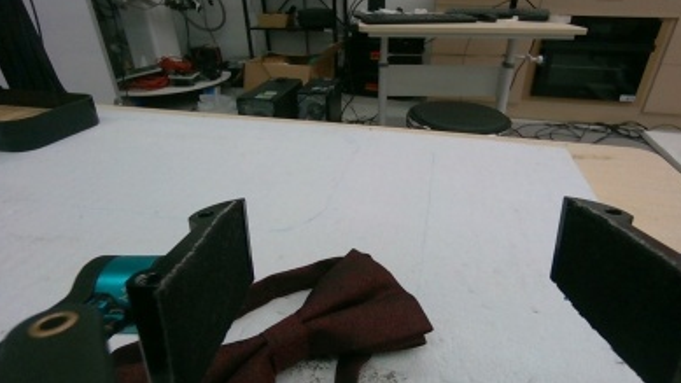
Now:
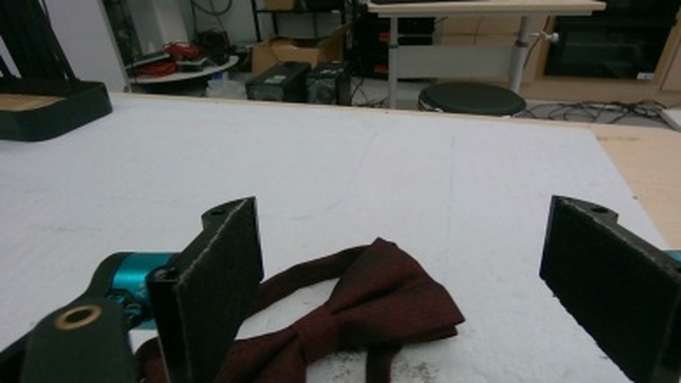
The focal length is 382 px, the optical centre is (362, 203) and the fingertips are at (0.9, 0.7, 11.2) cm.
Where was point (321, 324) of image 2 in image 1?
[291, 332]
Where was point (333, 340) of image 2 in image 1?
[303, 348]
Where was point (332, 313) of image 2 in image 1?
[302, 321]
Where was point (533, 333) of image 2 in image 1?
[500, 342]
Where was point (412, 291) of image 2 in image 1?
[383, 301]
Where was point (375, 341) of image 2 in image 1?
[344, 350]
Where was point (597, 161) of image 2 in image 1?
[571, 178]
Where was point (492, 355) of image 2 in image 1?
[459, 364]
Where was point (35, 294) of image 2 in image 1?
[8, 304]
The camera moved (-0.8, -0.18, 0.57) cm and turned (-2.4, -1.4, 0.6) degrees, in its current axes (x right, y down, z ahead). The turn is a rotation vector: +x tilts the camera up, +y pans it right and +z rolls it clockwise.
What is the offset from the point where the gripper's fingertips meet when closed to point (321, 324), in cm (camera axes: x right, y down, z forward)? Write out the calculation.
In image 1: (291, 332)
Lens distortion: small
Corrected for the turn = (291, 332) rotated by (2.4, 1.4, -0.6) degrees = (303, 315)
Parallax in x = 303 - 321 = -18 px
Pixels from centre = 303 - 362 = -59 px
Depth = (focal length × move right - pixels from centre × move ahead) / parallax = (382 × (-0.8) - (-59) × 0.57) / (-18) = (-305.6 - (-33.63)) / (-18) = -271.97 / (-18) = 15.1 cm
Right of the camera = (x - centre x) × depth / focal length = (321 - 362) × 15.1 / 382 = -1.6 cm
Down from the camera = (y - centre y) × depth / focal length = (324 - 203) × 15.1 / 382 = 4.8 cm
From the fingertips = (right, down, depth) - fingertips = (-1.6, 4.8, 15.1) - (0.9, 0.7, 11.2) = (-2.5, 4.1, 3.9) cm
Between the fingers? no
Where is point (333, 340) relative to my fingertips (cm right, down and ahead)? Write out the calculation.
In image 1: (303, 348)
Lens distortion: small
Corrected for the turn = (303, 348) rotated by (2.4, 1.4, -0.6) degrees = (315, 330)
Parallax in x = 315 - 333 = -18 px
Pixels from centre = 315 - 362 = -47 px
Depth = (focal length × move right - pixels from centre × move ahead) / parallax = (382 × (-0.8) - (-47) × 0.57) / (-18) = (-305.6 - (-26.79)) / (-18) = -278.81 / (-18) = 15.5 cm
Right of the camera = (x - centre x) × depth / focal length = (333 - 362) × 15.5 / 382 = -1.2 cm
Down from the camera = (y - centre y) × depth / focal length = (340 - 203) × 15.5 / 382 = 5.6 cm
From the fingertips = (right, down, depth) - fingertips = (-1.2, 5.6, 15.5) - (0.9, 0.7, 11.2) = (-2.1, 4.9, 4.3) cm
Between the fingers? no
